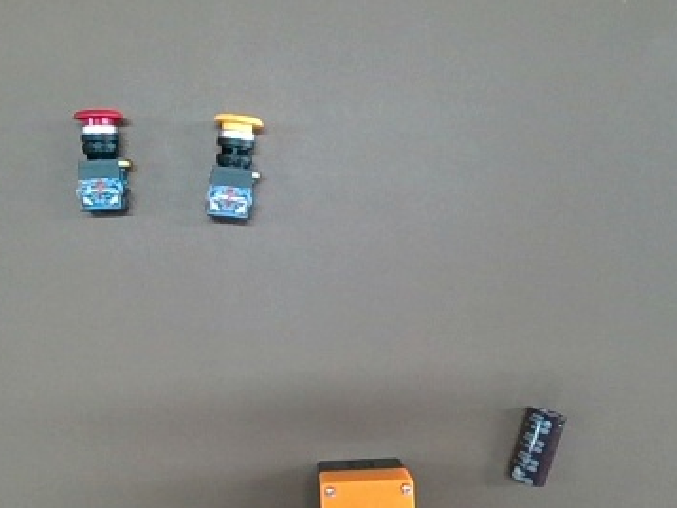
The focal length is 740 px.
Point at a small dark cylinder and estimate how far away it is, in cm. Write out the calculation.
Position in the image: (535, 448)
Edges: (523, 482), (547, 410)
Apparent span = sqrt((547 - 523)^2 + (482 - 410)^2) = 76 px
True span ≈ 6.3 cm
Distance from the camera = focal length * true span / apparent span = 740 * 6.3 / 76 = 61.3 cm
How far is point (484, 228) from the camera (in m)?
0.61
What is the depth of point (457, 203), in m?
0.60
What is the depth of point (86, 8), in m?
0.59
